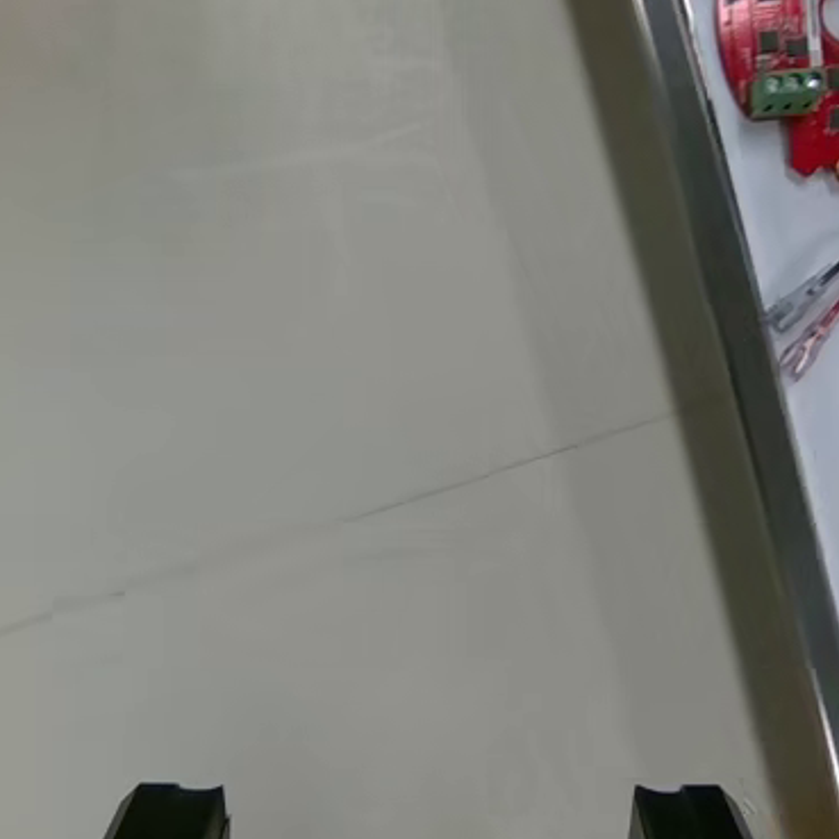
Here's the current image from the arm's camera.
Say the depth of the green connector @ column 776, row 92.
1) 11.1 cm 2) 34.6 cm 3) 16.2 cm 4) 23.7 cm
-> 4
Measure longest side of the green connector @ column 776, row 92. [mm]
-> 20 mm
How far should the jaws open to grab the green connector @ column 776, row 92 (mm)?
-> 12 mm
